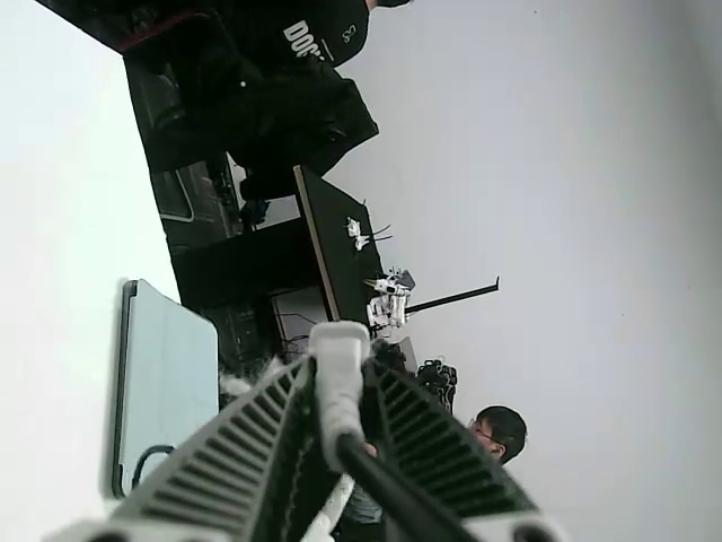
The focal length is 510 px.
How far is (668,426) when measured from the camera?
2346 millimetres

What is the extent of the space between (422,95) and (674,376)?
70.28 inches

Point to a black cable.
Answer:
[378, 484]

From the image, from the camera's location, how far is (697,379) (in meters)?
2.32

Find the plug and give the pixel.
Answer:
[337, 372]

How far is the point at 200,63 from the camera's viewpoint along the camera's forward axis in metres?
1.70

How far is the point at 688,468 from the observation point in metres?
2.33

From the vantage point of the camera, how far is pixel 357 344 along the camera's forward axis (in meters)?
0.12

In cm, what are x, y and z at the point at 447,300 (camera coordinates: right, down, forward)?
(42.6, 14.2, 251.8)

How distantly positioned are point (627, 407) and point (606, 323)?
397 millimetres

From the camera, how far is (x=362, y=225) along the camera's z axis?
7.458 ft

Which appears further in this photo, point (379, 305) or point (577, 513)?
point (577, 513)

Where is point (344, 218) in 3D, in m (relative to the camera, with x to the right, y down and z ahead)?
(-0.065, -0.210, 1.984)

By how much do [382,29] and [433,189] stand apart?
0.86m

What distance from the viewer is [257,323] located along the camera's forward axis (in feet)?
8.11

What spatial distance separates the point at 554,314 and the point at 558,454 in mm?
667

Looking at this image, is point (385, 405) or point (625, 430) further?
point (625, 430)

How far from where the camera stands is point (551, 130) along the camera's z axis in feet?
8.01

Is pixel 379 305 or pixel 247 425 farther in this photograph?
pixel 379 305
